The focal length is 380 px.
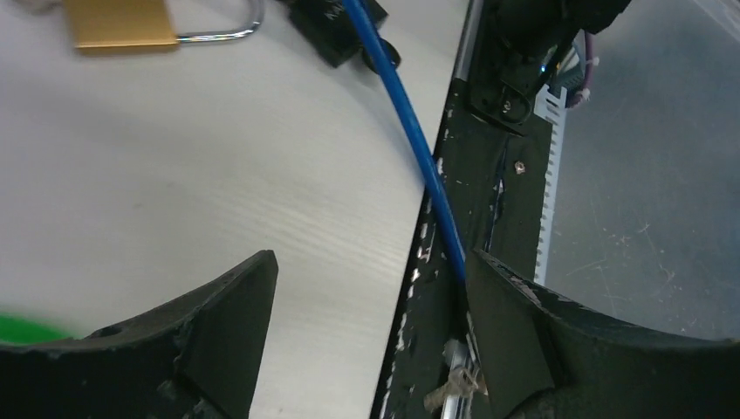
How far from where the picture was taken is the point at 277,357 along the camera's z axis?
226 mm

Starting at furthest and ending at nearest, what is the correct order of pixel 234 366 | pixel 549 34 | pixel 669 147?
1. pixel 669 147
2. pixel 549 34
3. pixel 234 366

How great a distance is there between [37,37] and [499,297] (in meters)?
0.266

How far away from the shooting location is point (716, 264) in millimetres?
444

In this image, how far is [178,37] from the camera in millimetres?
230

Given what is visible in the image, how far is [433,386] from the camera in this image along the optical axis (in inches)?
10.42

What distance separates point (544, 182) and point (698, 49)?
39.9 cm

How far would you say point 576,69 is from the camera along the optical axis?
0.390 m

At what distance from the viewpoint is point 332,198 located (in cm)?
25.7

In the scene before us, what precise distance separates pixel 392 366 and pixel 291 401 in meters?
0.069

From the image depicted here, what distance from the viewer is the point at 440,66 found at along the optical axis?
318 millimetres

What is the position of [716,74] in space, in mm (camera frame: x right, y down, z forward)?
(482, -193, 528)

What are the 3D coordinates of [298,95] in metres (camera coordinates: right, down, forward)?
(-0.053, -0.080, 0.259)

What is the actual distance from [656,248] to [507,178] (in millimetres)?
214

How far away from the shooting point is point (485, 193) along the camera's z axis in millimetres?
312

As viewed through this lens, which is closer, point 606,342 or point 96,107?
point 606,342

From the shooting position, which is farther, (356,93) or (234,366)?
(356,93)
